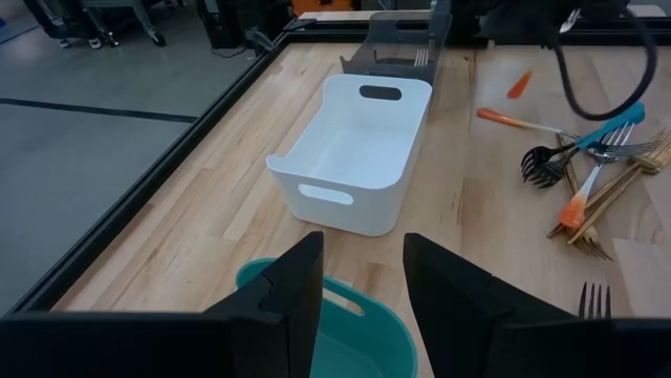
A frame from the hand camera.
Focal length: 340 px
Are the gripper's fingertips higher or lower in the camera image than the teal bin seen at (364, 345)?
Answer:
higher
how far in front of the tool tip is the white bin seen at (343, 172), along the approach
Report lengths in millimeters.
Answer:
320mm
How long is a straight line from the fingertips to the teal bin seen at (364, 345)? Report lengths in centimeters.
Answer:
18.6cm
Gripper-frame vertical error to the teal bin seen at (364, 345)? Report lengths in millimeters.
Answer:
down by 148mm
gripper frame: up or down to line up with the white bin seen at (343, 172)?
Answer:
down
